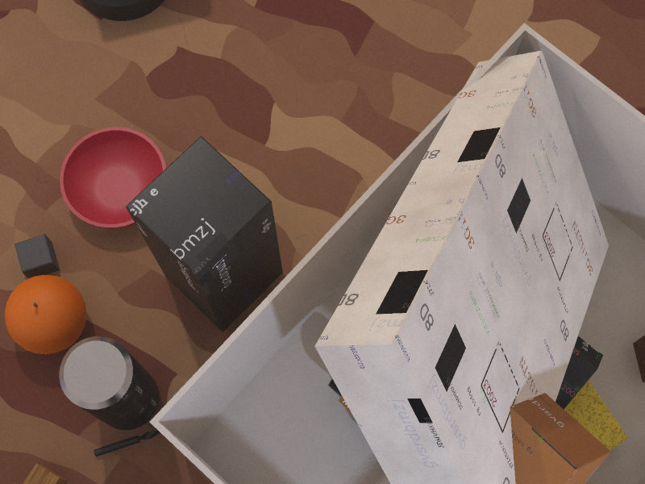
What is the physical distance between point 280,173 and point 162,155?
0.105 metres

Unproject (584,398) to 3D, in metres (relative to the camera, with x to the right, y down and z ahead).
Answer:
(0.208, 0.125, 0.851)

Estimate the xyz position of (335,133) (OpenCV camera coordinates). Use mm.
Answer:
(12, -97, 961)

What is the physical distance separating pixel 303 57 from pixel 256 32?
0.165 ft

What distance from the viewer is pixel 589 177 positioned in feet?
2.986

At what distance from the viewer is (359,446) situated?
87.8cm

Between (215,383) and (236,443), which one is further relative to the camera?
(236,443)

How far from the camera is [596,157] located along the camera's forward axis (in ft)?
2.870

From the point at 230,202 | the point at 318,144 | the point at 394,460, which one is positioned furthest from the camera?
the point at 318,144

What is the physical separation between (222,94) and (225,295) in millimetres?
228

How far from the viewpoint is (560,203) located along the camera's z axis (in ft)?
2.611

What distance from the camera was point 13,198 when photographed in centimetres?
94.5

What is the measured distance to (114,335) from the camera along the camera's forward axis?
909 millimetres

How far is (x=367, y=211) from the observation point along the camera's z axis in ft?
2.612

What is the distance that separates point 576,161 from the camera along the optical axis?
32.64 inches

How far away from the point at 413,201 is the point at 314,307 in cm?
23.3

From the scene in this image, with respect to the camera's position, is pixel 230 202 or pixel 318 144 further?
pixel 318 144
